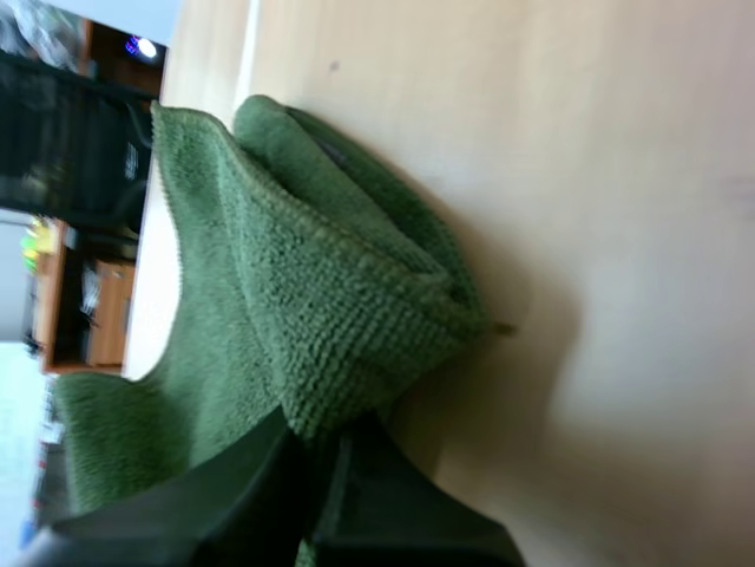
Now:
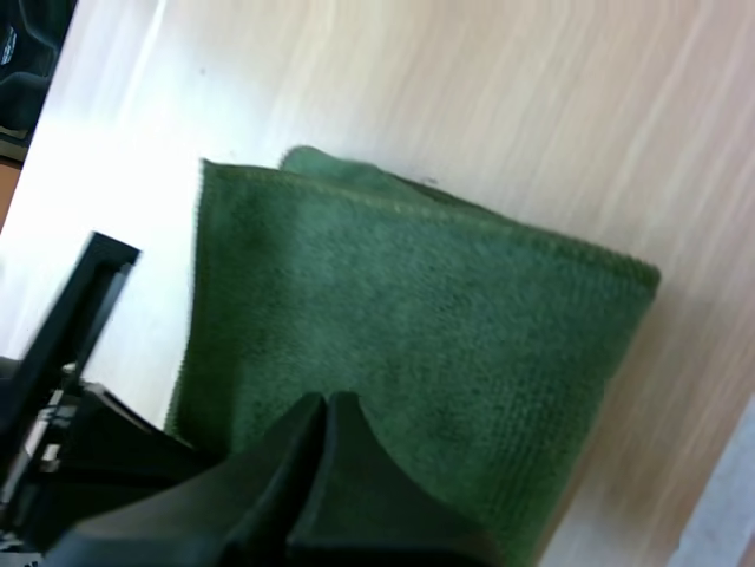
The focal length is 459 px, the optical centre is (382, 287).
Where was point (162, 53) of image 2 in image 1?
[245, 79]
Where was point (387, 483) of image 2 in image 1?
on the gripper
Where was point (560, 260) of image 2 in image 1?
moved
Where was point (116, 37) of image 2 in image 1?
[190, 91]
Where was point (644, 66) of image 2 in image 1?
out of view
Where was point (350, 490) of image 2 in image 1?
on the gripper
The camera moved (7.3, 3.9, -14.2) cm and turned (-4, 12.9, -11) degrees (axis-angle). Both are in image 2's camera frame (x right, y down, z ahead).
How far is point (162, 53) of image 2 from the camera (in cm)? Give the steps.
In image 1: (245, 79)
Lens distortion: small
Without the rotation = (245, 79) rotated by (4, -12.9, 11) degrees = (168, -19)
Parallax in y = -19 − 53 = -72 px
Pixels from centre = -19 − 287 = -306 px
Depth = (focal length × move down − pixels from centre × move ahead) / parallax = (459 × 3.9 − (-306) × (-14.2)) / (-72) = (1790.1 − 4345.2) / (-72) = -2555.1 / (-72) = 35.5 cm
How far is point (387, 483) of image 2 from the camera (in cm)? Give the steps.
In image 1: it moves with the camera, so can't triangulate
Depth ≈ 7.1 cm
